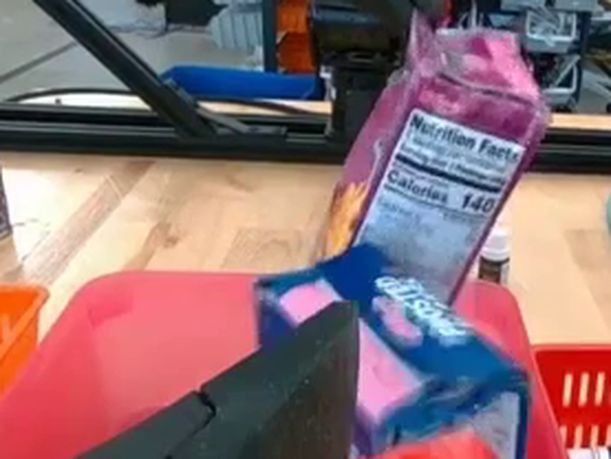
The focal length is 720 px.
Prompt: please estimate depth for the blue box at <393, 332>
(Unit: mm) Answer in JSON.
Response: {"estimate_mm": 150}

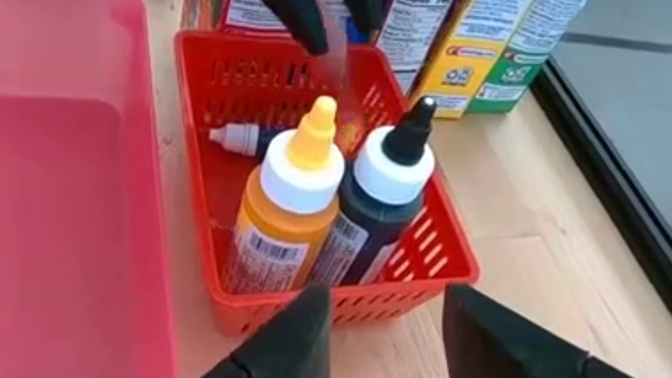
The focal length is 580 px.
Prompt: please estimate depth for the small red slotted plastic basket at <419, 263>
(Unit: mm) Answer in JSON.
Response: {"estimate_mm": 269}

